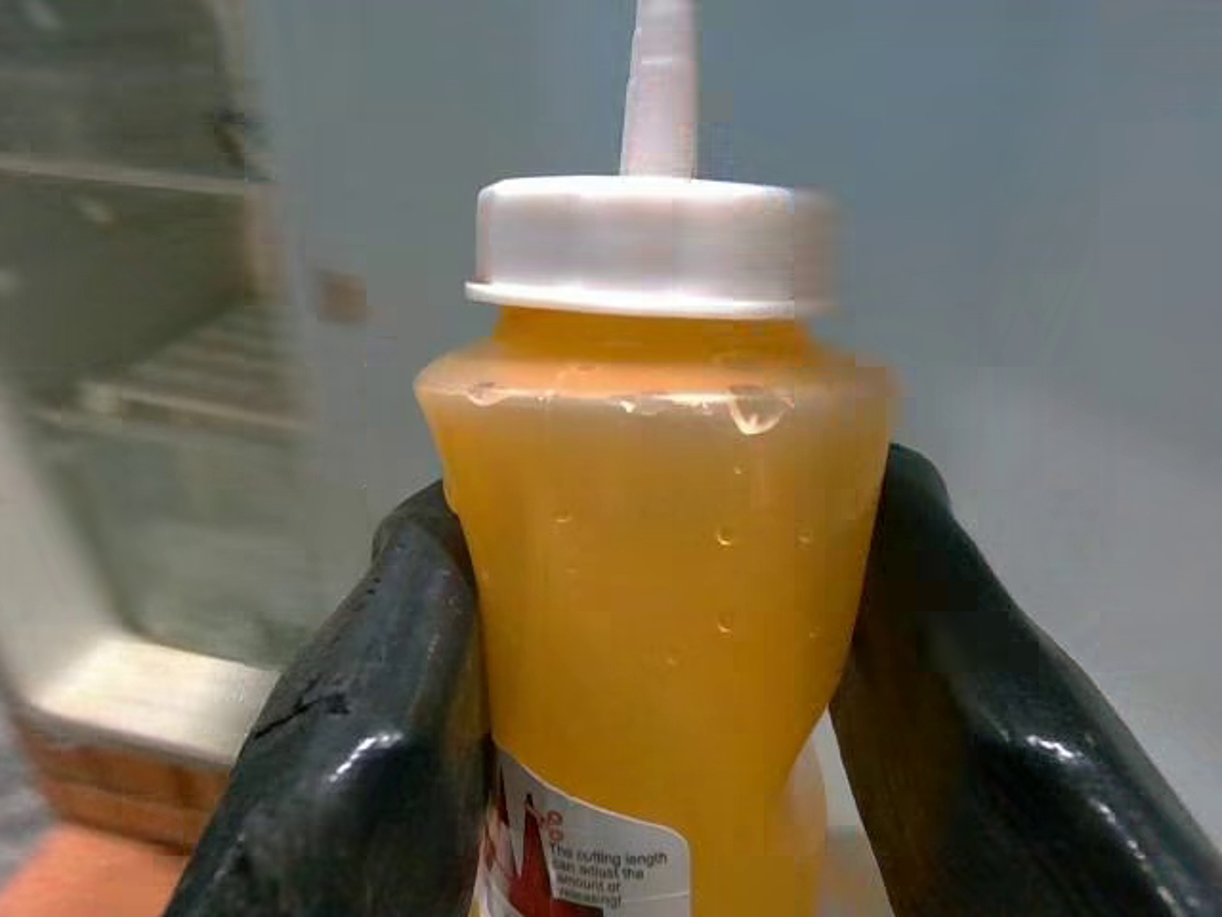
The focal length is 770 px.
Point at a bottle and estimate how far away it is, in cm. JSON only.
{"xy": [663, 457], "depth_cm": 6.1}
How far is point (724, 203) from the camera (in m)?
0.06
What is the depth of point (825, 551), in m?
0.07
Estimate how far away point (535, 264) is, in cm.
6.8
